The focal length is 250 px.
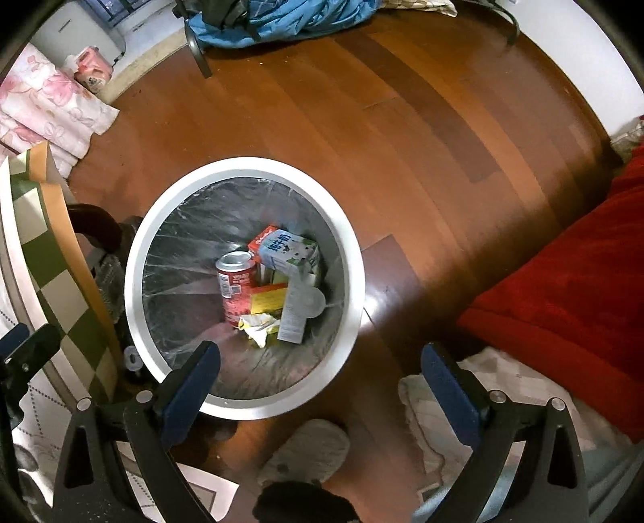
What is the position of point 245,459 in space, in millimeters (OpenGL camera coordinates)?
(-177, -444, -453)

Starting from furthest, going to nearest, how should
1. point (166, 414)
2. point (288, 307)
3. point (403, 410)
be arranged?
point (403, 410) → point (288, 307) → point (166, 414)

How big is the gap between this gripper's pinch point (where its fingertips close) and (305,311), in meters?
0.206

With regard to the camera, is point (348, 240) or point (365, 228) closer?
point (348, 240)

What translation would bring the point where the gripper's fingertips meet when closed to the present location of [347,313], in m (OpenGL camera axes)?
(0.022, 0.005, -0.067)

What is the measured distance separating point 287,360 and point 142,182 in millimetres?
608

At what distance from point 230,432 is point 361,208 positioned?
1.844 feet

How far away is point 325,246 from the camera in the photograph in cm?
28.7

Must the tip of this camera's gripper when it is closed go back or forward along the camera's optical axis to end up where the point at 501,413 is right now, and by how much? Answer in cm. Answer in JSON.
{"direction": "back", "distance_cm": 7.5}

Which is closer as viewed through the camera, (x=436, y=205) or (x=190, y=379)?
(x=190, y=379)

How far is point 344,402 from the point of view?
45.2 cm

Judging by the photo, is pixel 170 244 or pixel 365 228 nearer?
pixel 170 244

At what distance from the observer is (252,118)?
0.504 m

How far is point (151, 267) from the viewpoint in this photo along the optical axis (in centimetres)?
23.6

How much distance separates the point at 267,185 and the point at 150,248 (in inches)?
5.78

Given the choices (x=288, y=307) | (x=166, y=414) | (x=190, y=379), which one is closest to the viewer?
(x=166, y=414)

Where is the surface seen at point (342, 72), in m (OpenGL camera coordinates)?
(0.061, 0.534, -0.498)

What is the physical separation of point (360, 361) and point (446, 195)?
386mm

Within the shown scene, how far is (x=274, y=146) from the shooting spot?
494 mm

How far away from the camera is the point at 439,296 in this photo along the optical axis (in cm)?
45.3

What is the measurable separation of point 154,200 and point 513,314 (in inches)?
29.60

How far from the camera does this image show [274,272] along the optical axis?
36.9 cm

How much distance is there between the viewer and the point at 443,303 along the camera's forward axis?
17.77 inches

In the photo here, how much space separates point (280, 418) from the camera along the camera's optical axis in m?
0.456

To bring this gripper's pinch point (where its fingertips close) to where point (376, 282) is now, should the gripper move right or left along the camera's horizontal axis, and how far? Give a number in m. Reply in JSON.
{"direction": "right", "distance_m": 0.107}

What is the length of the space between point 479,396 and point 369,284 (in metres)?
0.401

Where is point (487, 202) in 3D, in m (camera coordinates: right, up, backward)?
(0.382, 0.162, -0.456)
